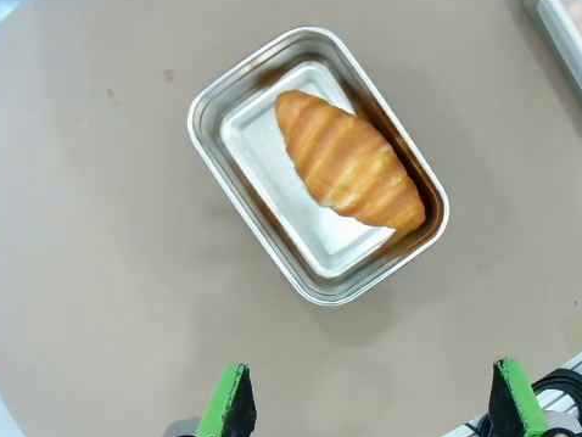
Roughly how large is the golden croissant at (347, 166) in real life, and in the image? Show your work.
True size: about 12.0 cm
Edges: (302, 93), (384, 225)
Size in pixels = sqrt((384 - 302)^2 + (225 - 93)^2) = 155 px
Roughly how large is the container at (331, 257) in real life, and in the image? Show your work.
True size: about 19.1 cm
Edges: (244, 59), (393, 272)
Size in pixels = sqrt((393 - 244)^2 + (272 - 59)^2) = 260 px
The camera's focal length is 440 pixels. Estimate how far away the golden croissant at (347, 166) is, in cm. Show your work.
Distance from the camera = focal length * true size / size in pixels = 440 * 12.0 / 155 = 34.1 cm
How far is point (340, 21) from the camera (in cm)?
33.9
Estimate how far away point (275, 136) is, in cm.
34.9
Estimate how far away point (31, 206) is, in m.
0.343
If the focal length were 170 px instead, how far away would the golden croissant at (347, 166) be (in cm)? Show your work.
Distance from the camera = focal length * true size / size in pixels = 170 * 12.0 / 155 = 13.2 cm
